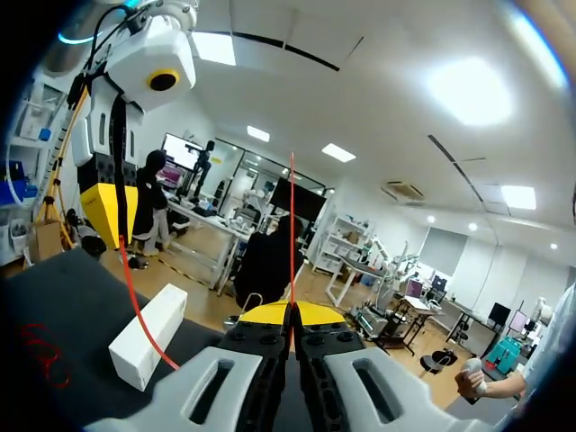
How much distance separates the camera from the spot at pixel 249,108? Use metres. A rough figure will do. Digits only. 3.17
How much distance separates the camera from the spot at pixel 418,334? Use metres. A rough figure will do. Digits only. 2.54
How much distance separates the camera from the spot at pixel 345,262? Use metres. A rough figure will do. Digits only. 3.08
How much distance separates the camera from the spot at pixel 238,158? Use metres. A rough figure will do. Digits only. 4.89
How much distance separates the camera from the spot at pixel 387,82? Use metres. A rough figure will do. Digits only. 1.28
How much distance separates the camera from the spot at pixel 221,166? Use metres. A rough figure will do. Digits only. 4.90
